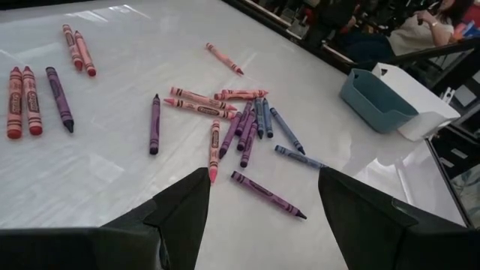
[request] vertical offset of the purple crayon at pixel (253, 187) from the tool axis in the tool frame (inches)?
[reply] down 3 in
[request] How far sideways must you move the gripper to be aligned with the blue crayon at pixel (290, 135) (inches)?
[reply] right 2 in
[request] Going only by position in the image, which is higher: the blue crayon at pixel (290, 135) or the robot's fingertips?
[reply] the blue crayon at pixel (290, 135)
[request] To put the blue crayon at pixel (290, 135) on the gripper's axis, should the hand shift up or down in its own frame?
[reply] down
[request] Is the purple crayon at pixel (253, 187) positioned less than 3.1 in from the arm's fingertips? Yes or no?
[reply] no
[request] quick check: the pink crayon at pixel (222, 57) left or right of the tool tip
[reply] left
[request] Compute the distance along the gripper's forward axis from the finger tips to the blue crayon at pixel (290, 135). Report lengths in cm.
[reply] 22 cm
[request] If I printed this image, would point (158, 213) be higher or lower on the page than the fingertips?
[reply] lower
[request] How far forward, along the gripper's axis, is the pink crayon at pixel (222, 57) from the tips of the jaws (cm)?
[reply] 33 cm
